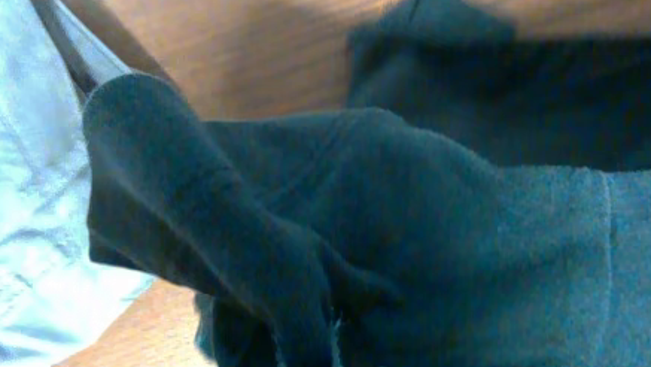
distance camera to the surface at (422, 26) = 11.6 in
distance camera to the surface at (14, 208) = 8.5 in
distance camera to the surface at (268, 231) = 4.0 in
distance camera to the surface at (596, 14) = 11.7 in
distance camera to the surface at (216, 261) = 3.9 in
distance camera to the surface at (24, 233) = 8.4 in
